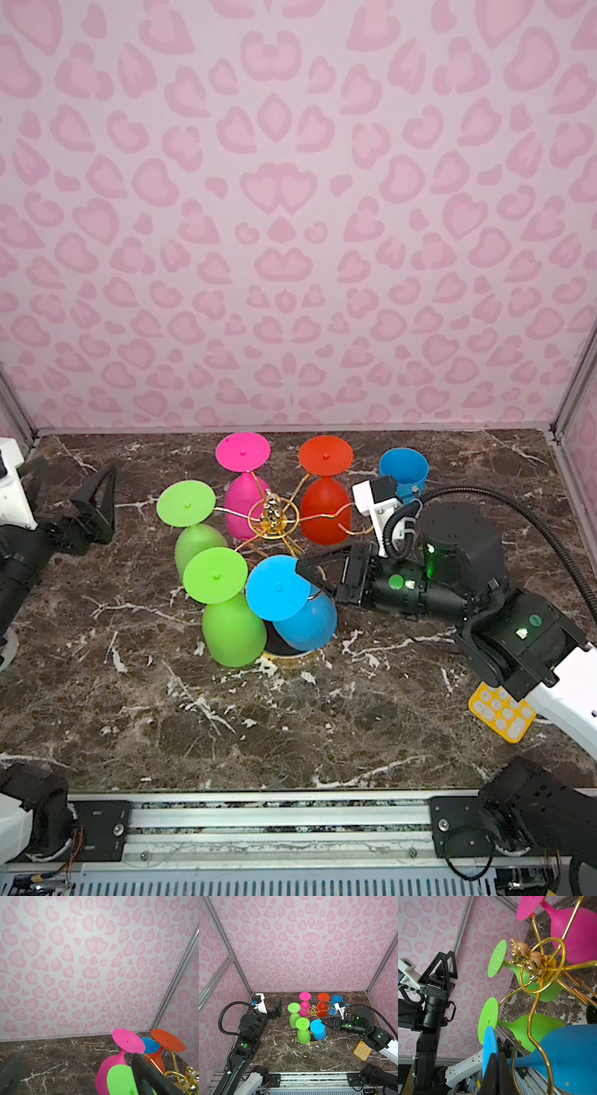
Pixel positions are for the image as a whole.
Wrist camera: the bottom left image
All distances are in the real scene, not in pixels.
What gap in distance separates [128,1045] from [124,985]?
489 millimetres

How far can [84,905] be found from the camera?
1.559 ft

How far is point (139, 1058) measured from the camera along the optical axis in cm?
9.1

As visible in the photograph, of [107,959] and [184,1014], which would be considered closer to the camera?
[107,959]

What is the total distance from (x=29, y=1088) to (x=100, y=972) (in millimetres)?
575

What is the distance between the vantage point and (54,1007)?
22.73 inches

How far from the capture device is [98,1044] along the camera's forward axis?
66.8 centimetres

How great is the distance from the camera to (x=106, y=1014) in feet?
2.478

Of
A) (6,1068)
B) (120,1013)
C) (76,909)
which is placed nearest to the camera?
(6,1068)

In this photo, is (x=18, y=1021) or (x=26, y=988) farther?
(x=18, y=1021)

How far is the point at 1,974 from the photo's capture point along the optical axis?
41.0 centimetres

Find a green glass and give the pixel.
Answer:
(121, 1080)

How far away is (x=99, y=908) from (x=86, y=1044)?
648 millimetres

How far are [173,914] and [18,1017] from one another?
96.4 cm

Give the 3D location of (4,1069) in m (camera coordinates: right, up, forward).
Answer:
(-0.063, -0.046, 0.062)

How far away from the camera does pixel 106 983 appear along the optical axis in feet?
2.195

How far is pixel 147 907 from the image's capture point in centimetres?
60.8

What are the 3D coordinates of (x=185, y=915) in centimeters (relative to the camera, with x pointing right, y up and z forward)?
(45.2, 40.4, 71.5)
